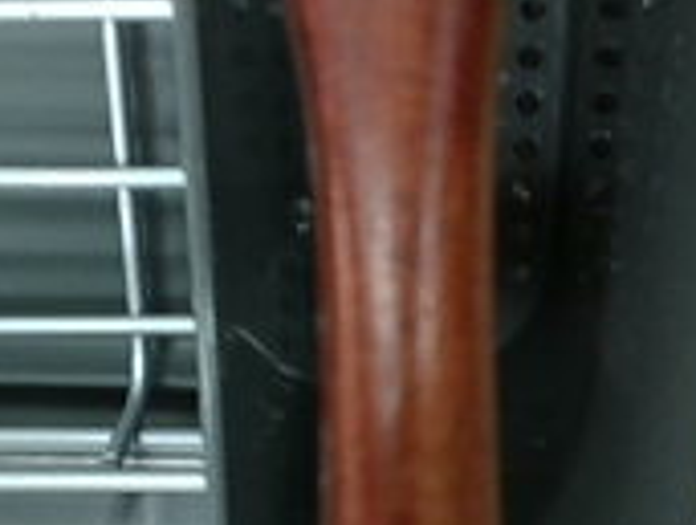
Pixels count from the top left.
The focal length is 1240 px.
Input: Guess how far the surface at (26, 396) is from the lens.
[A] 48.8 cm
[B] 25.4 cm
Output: [B] 25.4 cm
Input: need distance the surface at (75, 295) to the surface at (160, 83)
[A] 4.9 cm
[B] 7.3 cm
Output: [A] 4.9 cm
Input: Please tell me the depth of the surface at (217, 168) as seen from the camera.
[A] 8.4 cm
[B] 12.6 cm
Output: [B] 12.6 cm
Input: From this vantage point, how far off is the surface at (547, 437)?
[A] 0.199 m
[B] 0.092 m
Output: [A] 0.199 m
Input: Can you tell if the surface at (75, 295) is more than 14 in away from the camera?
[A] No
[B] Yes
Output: [A] No
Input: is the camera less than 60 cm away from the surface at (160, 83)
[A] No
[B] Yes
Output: [B] Yes
